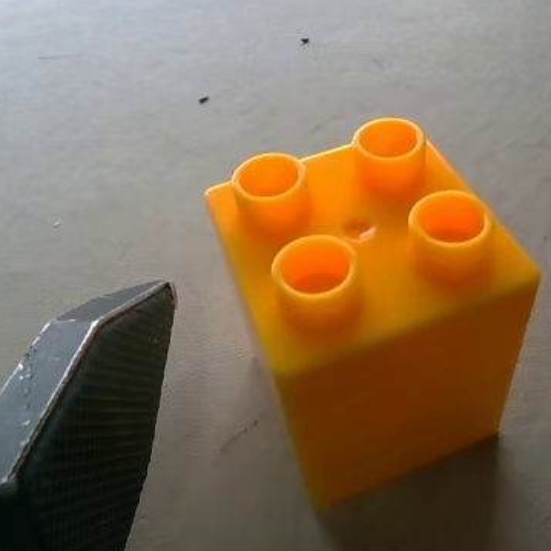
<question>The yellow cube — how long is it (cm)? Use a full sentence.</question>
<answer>Taking its longest dimension, the yellow cube measures about 5.0 cm.</answer>
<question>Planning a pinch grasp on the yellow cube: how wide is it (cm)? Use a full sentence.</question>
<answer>Side to side, the width of the yellow cube is about 3.5 cm.</answer>
